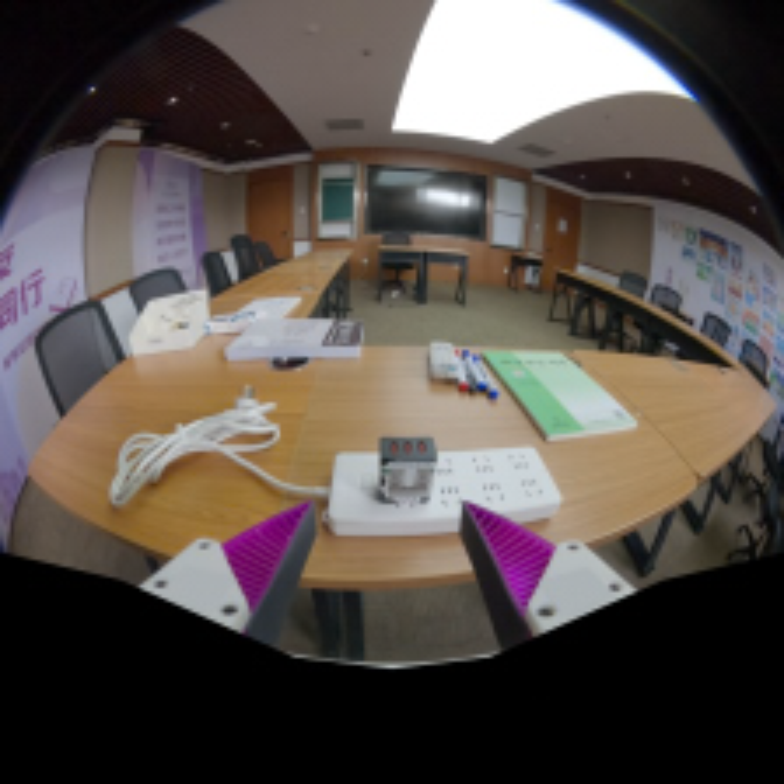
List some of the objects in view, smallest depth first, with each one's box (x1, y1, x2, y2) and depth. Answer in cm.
white power strip: [329, 448, 560, 536]; 27.4 cm
wooden desk: [32, 256, 763, 592]; 29.6 cm
green book: [483, 350, 637, 441]; 46.3 cm
thick white book: [224, 318, 364, 360]; 61.7 cm
black office chair: [130, 270, 186, 312]; 121.8 cm
black office chair: [203, 252, 231, 298]; 169.2 cm
black office chair: [231, 234, 262, 280]; 239.7 cm
black office chair: [256, 242, 284, 270]; 308.7 cm
black office chair: [602, 270, 648, 350]; 323.0 cm
wooden desk: [378, 245, 469, 304]; 382.6 cm
black office chair: [378, 231, 420, 301]; 385.9 cm
wooden door: [248, 164, 294, 259]; 454.0 cm
large black screen: [364, 164, 486, 238]; 488.9 cm
wooden door: [539, 189, 581, 290]; 508.6 cm

